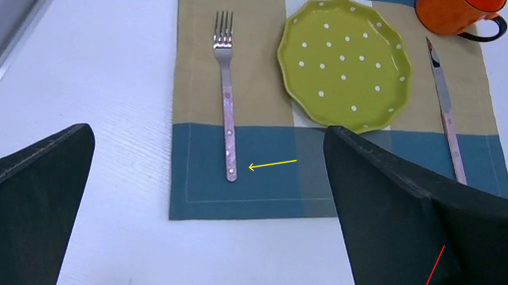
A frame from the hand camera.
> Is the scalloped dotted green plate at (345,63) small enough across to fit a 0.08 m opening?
No
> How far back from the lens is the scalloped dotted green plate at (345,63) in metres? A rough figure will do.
0.53 m
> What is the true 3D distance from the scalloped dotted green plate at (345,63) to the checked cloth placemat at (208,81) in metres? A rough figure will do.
0.19 m
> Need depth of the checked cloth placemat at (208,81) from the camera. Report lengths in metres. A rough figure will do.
0.49 m
